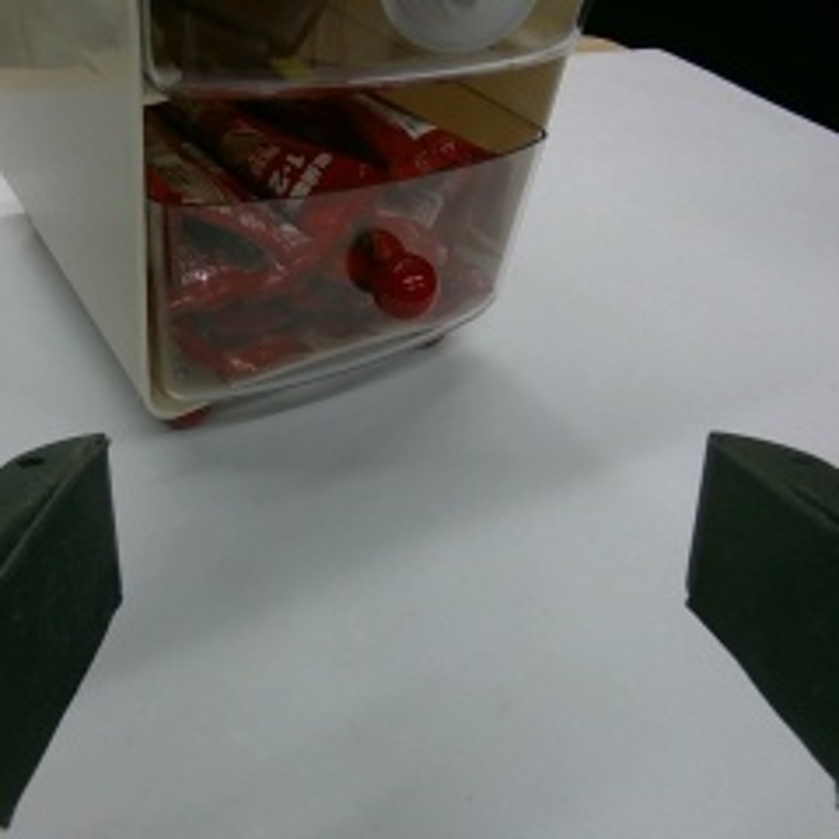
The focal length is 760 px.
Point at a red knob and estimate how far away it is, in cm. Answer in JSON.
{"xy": [393, 274], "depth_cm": 19.4}
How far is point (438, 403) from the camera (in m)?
0.252
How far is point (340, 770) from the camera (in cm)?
16.1
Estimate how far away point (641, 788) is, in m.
0.166
